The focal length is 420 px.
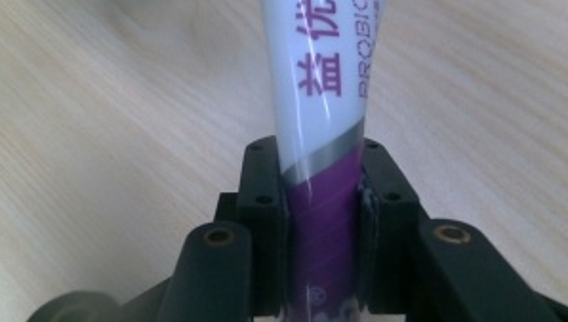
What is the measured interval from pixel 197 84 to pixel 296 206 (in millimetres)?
96

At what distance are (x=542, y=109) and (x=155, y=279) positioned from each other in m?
0.158

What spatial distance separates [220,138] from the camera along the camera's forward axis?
160mm

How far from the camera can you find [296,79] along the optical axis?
0.258 ft

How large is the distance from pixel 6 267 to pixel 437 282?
0.523 ft

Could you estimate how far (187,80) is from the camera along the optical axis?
16.5 centimetres

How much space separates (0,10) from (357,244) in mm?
184

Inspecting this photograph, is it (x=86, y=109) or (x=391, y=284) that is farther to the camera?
(x=86, y=109)

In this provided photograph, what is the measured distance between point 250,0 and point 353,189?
115 millimetres

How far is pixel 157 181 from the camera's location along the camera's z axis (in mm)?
158

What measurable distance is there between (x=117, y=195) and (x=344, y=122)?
0.110m

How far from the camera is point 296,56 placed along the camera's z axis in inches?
3.06

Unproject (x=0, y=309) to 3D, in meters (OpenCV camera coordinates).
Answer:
(-0.106, 0.056, 0.154)

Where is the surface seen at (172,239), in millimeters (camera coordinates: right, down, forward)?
(-42, 29, 155)

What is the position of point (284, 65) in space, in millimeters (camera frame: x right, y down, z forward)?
(0, -18, 79)

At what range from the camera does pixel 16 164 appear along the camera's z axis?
16.2 centimetres

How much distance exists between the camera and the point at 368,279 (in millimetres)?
83

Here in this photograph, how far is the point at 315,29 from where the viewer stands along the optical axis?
0.250 feet

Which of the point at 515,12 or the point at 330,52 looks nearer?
the point at 330,52

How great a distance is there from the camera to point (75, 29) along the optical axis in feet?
0.561
